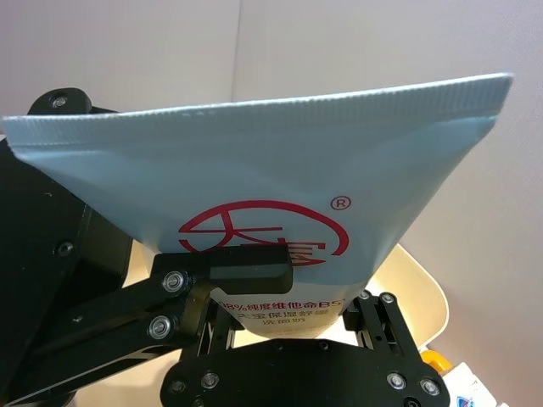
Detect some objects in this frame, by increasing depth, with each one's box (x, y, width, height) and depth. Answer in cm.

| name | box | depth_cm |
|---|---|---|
| white package | [444, 362, 52, 45] | 25.4 |
| orange plastic object | [421, 350, 32, 24] | 30.7 |
| beige plastic bin | [76, 243, 373, 164] | 37.0 |

